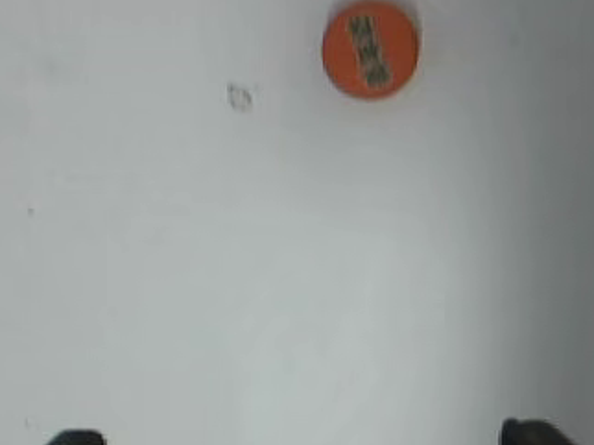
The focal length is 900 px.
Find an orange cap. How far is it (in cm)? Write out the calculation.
Position in the image: (371, 37)
Edge pixels: (321, 48), (417, 48)
Size in the image = 417 − 321 = 96 px
Real size ≈ 2.8 cm
Depth = focal length × real size / size in the image = 900 × 2.8 / 96 = 26.2 cm
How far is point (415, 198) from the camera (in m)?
0.283
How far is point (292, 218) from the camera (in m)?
0.289
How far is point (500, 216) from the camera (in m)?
0.282
